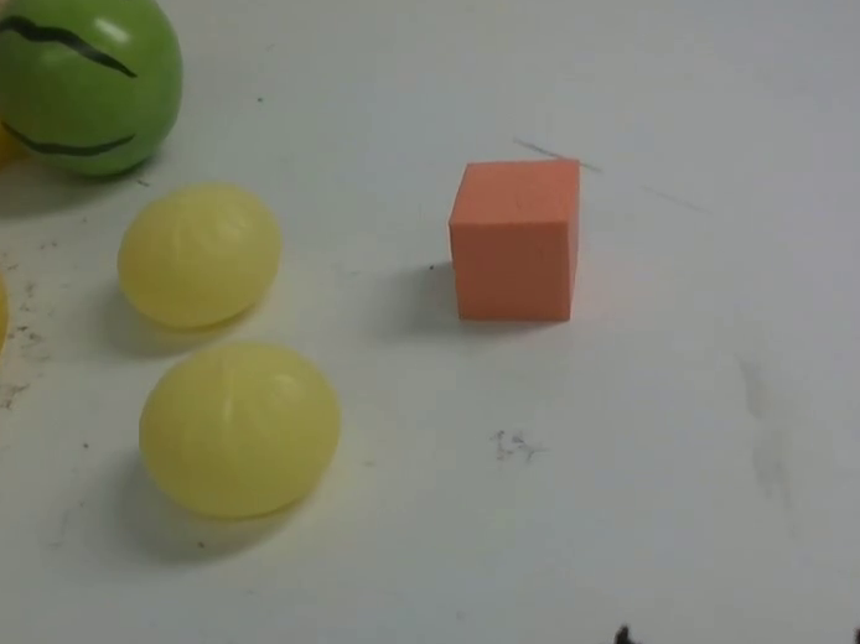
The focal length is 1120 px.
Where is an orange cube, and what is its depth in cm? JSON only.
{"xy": [517, 206], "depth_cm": 32.1}
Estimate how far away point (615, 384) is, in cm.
31.3
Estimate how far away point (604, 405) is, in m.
0.308
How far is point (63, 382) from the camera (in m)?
0.364
